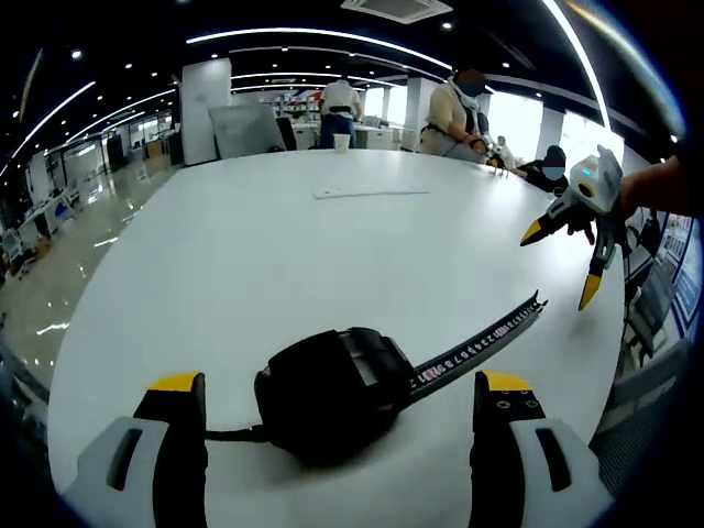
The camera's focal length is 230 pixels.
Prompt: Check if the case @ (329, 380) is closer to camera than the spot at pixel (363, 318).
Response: yes

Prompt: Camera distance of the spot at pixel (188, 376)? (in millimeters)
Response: Looks like 82 millimeters.

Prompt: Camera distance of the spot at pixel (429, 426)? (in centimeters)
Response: Its depth is about 14.3 centimeters.

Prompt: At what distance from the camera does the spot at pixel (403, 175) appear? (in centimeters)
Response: Close to 69.2 centimeters.

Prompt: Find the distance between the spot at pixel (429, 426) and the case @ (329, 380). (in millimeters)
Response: Straight line: 115 millimeters.

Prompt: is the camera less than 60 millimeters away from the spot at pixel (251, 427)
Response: no

